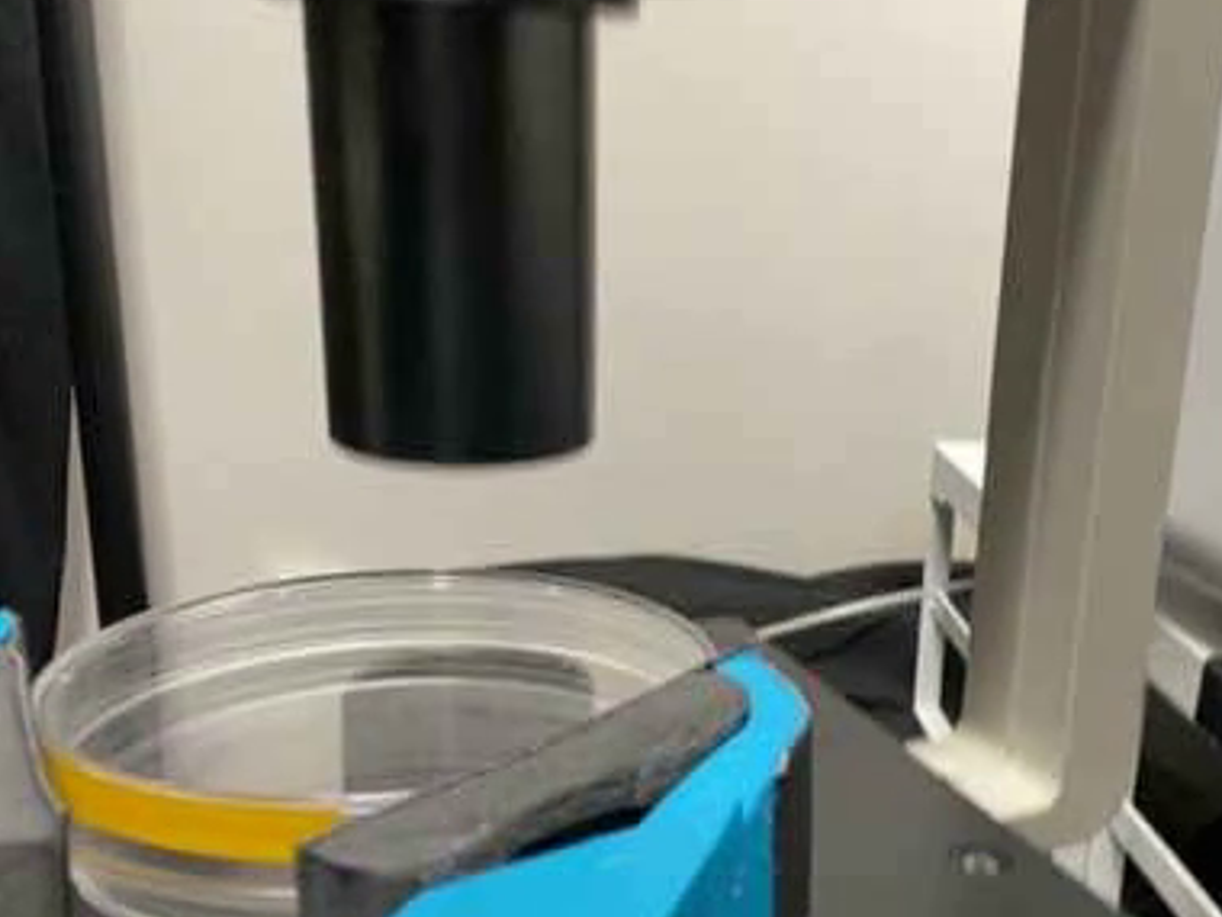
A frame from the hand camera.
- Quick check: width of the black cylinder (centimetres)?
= 4.1
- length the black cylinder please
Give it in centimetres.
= 6.7
